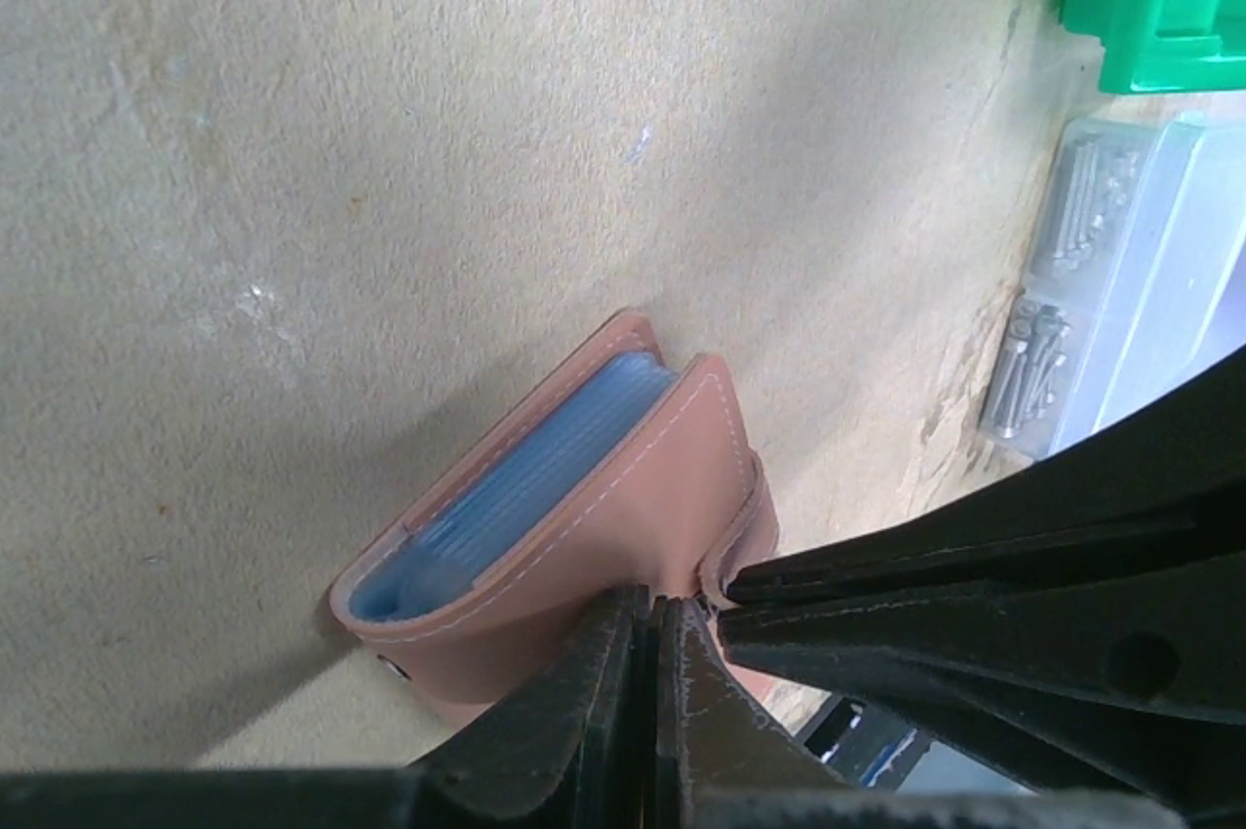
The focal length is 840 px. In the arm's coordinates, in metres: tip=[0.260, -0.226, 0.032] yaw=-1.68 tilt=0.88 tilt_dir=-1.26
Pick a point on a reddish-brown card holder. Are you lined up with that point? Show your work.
Reddish-brown card holder: pixel (617, 523)
Going straight down, the gripper lands at: (544, 542)
Gap right in the picture ≈ -0.005 m (as if seen from straight overhead; perspective puts the point's pixel right of the landing spot)
Gap up in the picture ≈ 0.019 m
Picture right, in the arm's axes = (cos(yaw), sin(yaw)) = (cos(-1.68), sin(-1.68)) = (-0.109, -0.994)
Picture up, in the arm's axes = (-sin(yaw), cos(yaw)) = (0.994, -0.109)
Move = gap right × picture right + gap up × picture up = -0.005 × (-0.109, -0.994) + 0.019 × (0.994, -0.109) = (0.019, 0.003) m
New position = tip + move = (0.260, -0.226) + (0.019, 0.003) = (0.279, -0.223) m
Length of the move = √(0.019² + 0.003²) = 0.019 m
Lined up (within 0.02 m)? 0.019 < 0.02, so yes
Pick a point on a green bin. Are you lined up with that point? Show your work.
Green bin: pixel (1217, 39)
Going straight down, the gripper lands at: (544, 542)
Gap right in the picture ≈ 0.206 m
Gap up in the picture ≈ 0.086 m
Picture right, in the arm's axes = (cos(yaw), sin(yaw)) = (cos(-1.68), sin(-1.68)) = (-0.109, -0.994)
Picture up, in the arm's axes = (-sin(yaw), cos(yaw)) = (0.994, -0.109)
Move = gap right × picture right + gap up × picture up = 0.206 × (-0.109, -0.994) + 0.086 × (0.994, -0.109) = (0.063, -0.214) m
New position = tip + move = (0.260, -0.226) + (0.063, -0.214) = (0.323, -0.440) m
Length of the move = √(0.063² + (-0.214)²) = 0.223 m
Lined up (within 0.02 m)? 0.223 ≥ 0.02, so no
